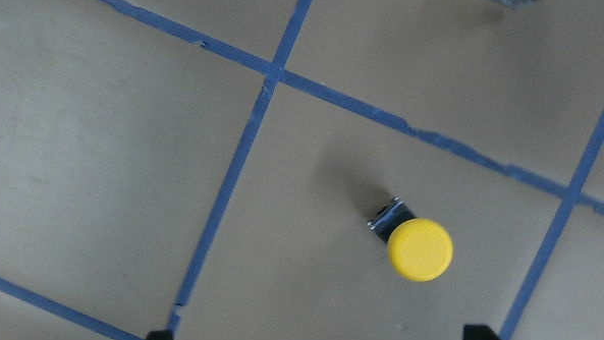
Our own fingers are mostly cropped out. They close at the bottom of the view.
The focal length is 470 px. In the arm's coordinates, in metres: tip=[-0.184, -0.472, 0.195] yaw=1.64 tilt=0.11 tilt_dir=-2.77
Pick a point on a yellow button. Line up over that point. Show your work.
Yellow button: at (419, 246)
Where the gripper would land: (305, 239)
Error right in the picture ≈ 0.067 m
Error up in the picture ≈ 0.007 m
Picture right, in the arm's axes = (cos(yaw), sin(yaw)) = (cos(1.64), sin(1.64)) = (-0.069, 0.998)
Picture up, in the arm's axes = (-sin(yaw), cos(yaw)) = (-0.998, -0.069)
Move = error right × picture right + error up × picture up = 0.067 × (-0.069, 0.998) + 0.007 × (-0.998, -0.069) = (-0.012, 0.066) m
Goal = tip + move = (-0.184, -0.472) + (-0.012, 0.066) = (-0.196, -0.406) m
Distance to move = √((-0.012)² + 0.066²) = 0.067 m
Lined up before the move (within 0.02 m)? 0.067 ≥ 0.02, so no
